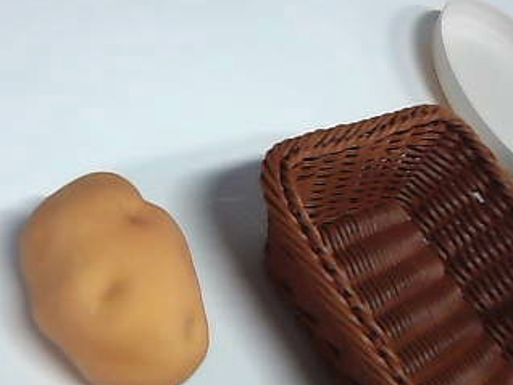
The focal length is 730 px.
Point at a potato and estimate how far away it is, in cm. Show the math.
Pixel: (115, 282)
Endpoints: (28, 313), (193, 264)
Size in the image = √((193 - 28)² + (313 - 264)²) = 172 px
True size ≈ 6.7 cm
Distance from the camera = focal length × true size / size in the image = 730 × 6.7 / 172 = 28.4 cm
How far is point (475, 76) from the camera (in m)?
0.642
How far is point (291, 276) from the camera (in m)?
0.361
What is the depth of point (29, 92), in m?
0.369
